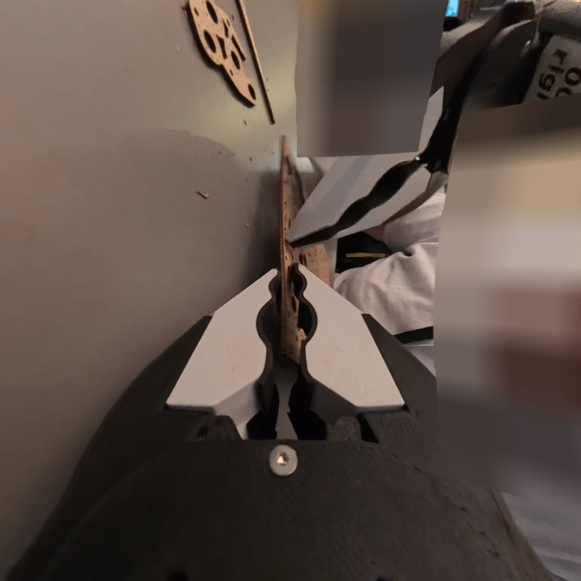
Give me the depth of the point at <120, 421>. In centimetres, please. Round it.
=> 6 cm
farther from camera: the point at <297, 414> or the point at <230, 241>?
=> the point at <297, 414>
What's the z-distance of the point at <276, 414> from the camera (centimetres)? Round it.
=> 18 cm
